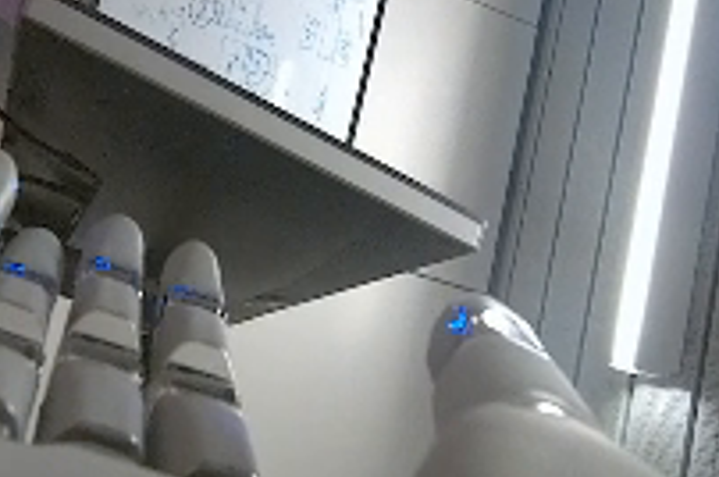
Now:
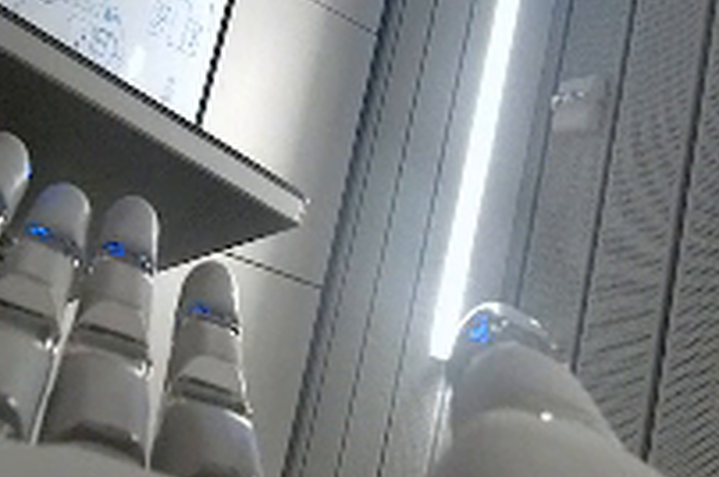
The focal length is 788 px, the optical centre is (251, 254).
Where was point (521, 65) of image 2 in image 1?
[705, 49]
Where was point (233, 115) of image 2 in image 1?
[386, 125]
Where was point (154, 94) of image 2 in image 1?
[306, 108]
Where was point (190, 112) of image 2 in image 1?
[341, 126]
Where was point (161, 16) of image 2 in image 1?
[311, 29]
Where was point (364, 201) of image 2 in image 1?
[529, 204]
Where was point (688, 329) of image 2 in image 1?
out of view
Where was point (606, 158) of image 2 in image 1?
out of view
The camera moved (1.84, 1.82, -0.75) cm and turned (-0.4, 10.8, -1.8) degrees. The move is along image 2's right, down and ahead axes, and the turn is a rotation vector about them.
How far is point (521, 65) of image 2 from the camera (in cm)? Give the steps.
Same point in image 1: (705, 49)
Lens distortion: small, but non-square pixels can throw off triangulation
Depth by eye ≈ 196.1 cm
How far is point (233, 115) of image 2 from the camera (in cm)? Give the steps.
Same point in image 1: (386, 125)
Lens distortion: small, but non-square pixels can throw off triangulation
Depth by eye ≈ 233.0 cm
